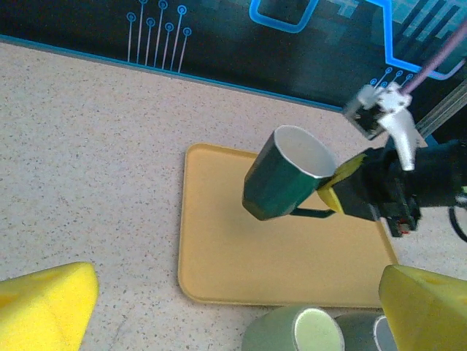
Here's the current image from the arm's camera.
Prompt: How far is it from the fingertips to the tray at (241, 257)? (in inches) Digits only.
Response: 12.8

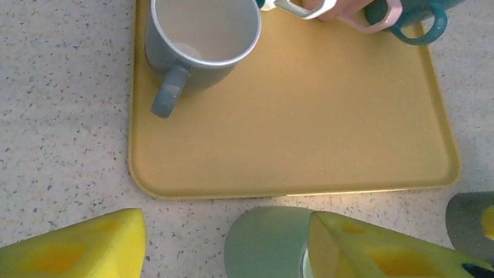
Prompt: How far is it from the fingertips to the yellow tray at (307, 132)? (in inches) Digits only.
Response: 10.6

